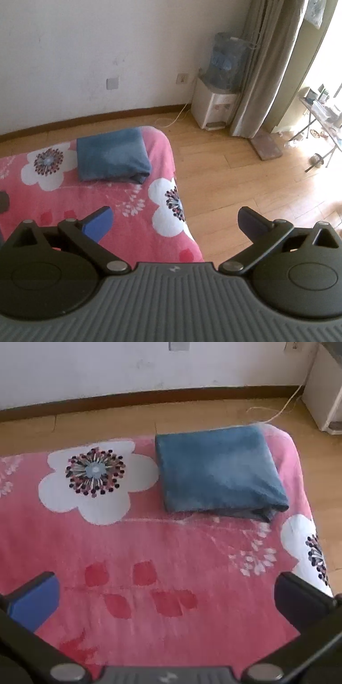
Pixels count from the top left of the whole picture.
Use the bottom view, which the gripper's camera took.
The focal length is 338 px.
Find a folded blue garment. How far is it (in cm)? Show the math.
Position in the image: (218, 470)
Edges: (161, 484), (277, 471)
Span in the image = sqrt((277 - 161)**2 + (484 - 471)**2) = 117 px
True span ~ 24.5 cm
Depth = focal length * true span / span in the image = 338 * 24.5 / 117 = 70.8 cm
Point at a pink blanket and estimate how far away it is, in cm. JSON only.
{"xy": [92, 549], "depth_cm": 59.7}
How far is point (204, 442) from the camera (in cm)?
71.5
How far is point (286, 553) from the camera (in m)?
0.588
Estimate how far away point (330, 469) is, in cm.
136.3
